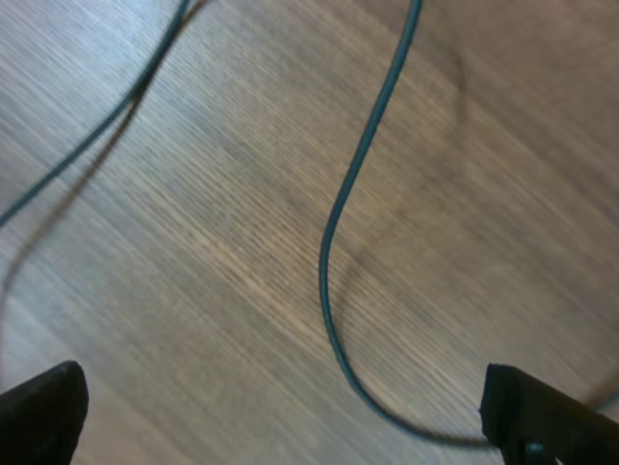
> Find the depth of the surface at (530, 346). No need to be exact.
About 8 in.
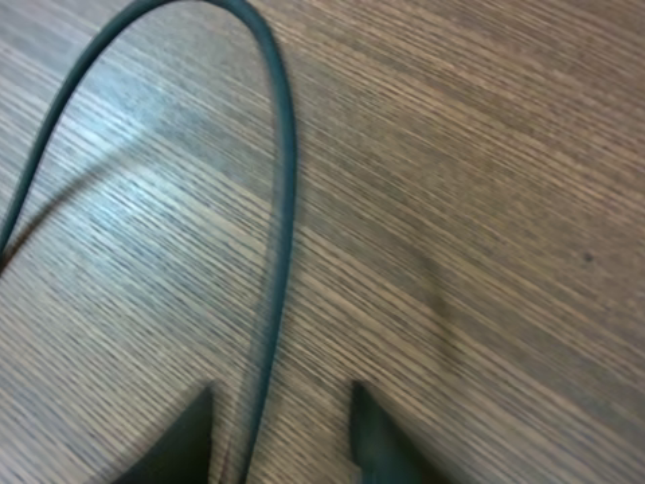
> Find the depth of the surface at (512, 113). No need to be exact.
About 6 in.
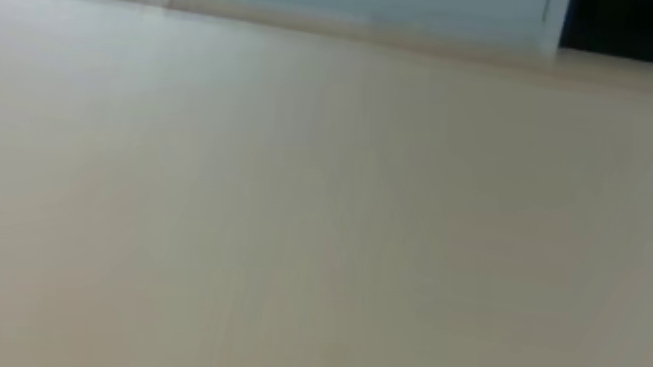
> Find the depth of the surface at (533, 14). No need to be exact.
About 92 in.
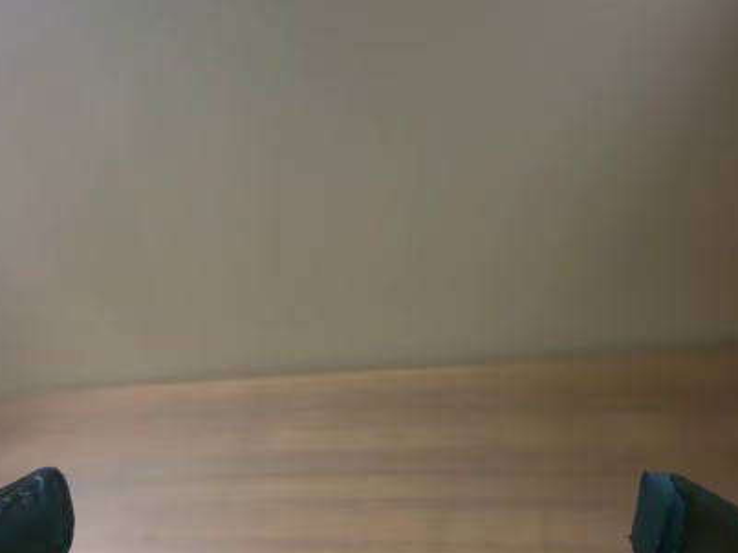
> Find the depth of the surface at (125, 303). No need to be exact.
About 37 in.
